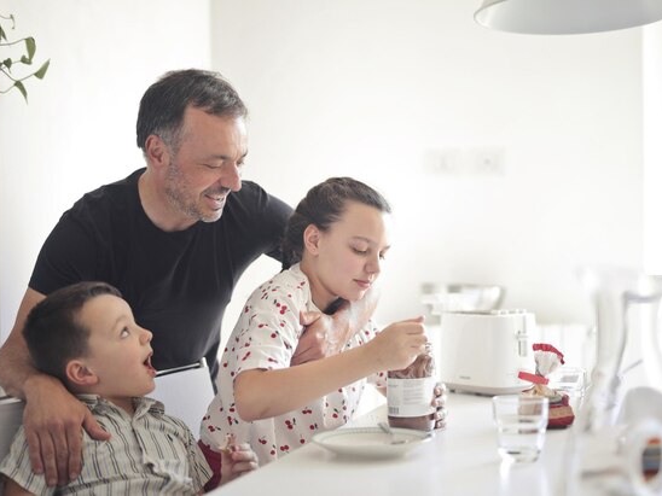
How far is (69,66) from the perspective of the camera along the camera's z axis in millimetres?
2642

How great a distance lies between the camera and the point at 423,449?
52.6 inches

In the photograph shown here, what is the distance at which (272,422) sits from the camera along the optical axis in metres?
1.66

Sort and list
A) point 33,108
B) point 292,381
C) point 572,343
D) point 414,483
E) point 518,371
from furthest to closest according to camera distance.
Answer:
point 572,343
point 33,108
point 518,371
point 292,381
point 414,483

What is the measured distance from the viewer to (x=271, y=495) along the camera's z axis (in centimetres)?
108

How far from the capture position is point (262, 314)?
5.14 feet

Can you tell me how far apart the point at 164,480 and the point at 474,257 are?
239 centimetres

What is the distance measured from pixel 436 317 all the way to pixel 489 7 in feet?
7.01

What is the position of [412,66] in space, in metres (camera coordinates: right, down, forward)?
(0.35, -0.78, 3.75)

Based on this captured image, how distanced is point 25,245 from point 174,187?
0.58m

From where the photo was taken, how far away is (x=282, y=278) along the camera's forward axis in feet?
5.49

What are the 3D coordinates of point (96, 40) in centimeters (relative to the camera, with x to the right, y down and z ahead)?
(-75, -66, 281)

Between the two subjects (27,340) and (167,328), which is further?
(167,328)

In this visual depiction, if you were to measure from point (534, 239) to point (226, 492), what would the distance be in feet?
8.82

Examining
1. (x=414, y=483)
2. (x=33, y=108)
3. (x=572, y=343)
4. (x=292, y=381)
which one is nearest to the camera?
(x=414, y=483)

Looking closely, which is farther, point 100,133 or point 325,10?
point 325,10

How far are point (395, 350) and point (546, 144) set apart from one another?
2.37 metres

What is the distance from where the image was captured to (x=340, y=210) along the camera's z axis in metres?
1.70

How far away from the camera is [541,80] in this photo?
140 inches

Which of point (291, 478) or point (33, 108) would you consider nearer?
point (291, 478)

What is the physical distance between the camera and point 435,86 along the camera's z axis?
3714mm

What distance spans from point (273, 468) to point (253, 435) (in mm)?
461

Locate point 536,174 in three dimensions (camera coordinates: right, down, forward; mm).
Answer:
(840, -301, 3563)
